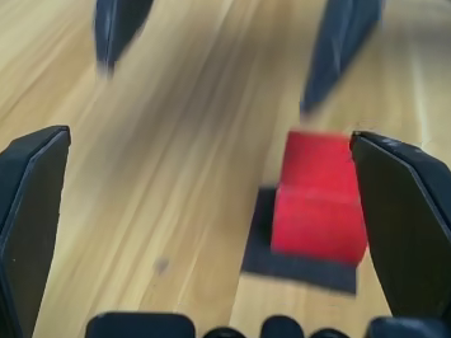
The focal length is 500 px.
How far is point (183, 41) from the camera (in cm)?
39.1
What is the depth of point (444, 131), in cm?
28.5
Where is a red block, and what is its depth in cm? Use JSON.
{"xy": [318, 207], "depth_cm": 20.7}
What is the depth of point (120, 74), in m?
0.358
